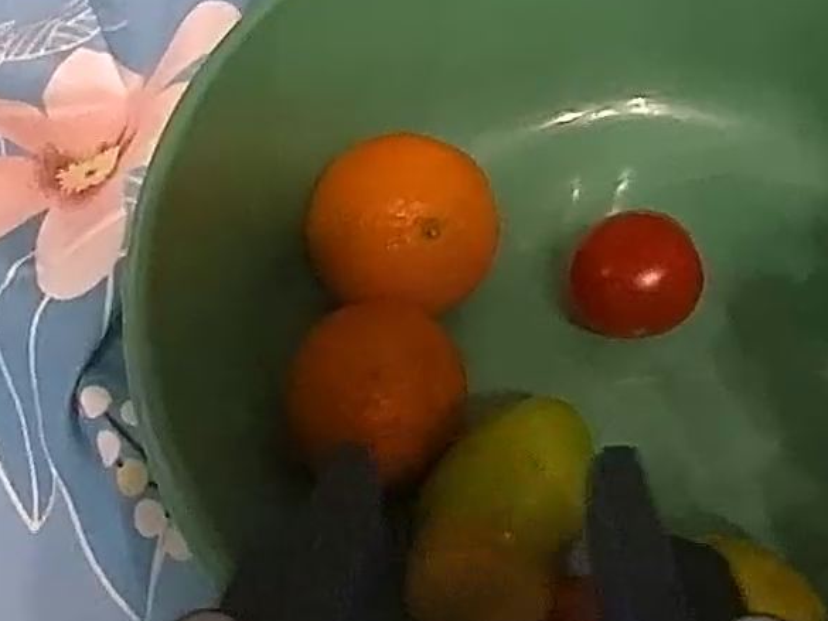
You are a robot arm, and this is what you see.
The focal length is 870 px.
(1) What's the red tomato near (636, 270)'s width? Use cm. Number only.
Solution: 3.2
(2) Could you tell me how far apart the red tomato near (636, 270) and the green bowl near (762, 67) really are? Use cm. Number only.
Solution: 7.5
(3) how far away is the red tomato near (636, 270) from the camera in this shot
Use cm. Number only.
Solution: 19.9
